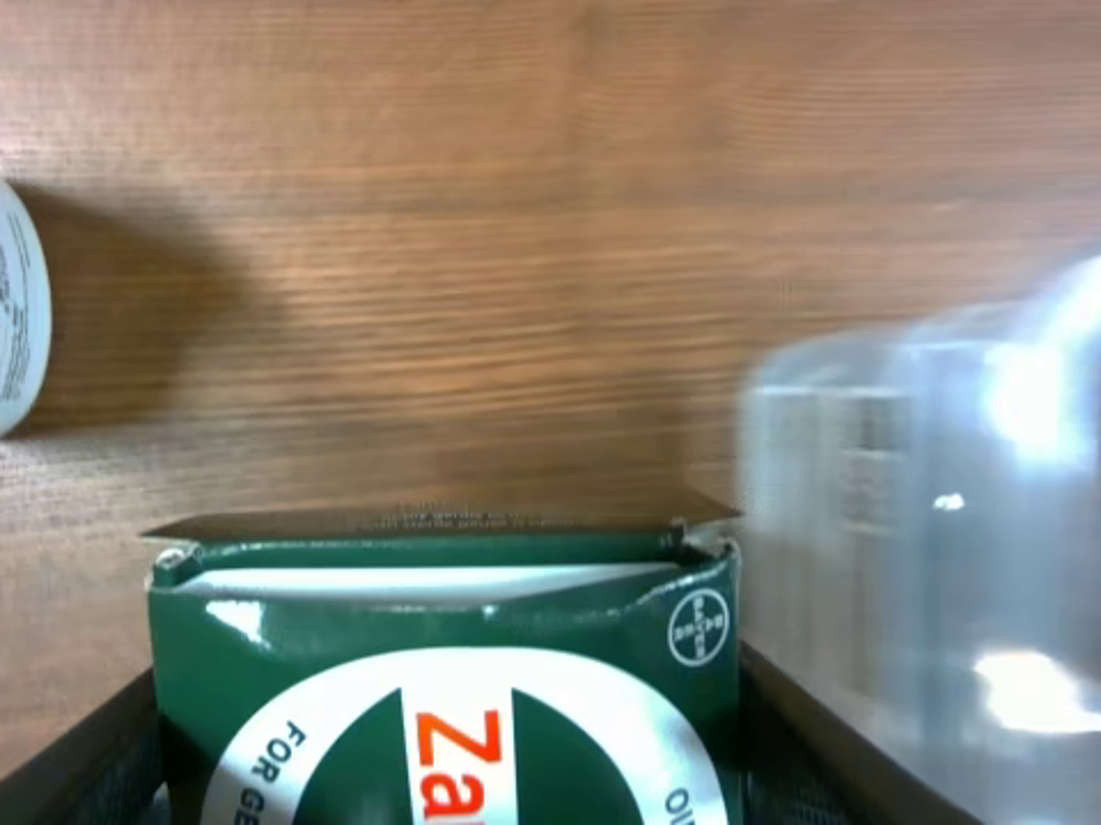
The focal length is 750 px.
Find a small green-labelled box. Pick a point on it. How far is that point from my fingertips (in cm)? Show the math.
Where the fingertips would meet: at (466, 678), depth ≈ 9.5 cm
Small green-labelled box: at (441, 668), depth ≈ 7.0 cm
Forward = object depth - fingertip depth = 7.0 - 9.5 = -2.5 cm
Right of the fingertips ≈ -0.2 cm
Down from the fingertips ≈ -1.0 cm
Distance = √(forward² + right² + down²) = √((-2.5)² + (-0.2)² + (-1.0)²) = 2.7 cm
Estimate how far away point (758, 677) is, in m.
0.080
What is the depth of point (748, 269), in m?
0.193
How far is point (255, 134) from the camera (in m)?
0.179
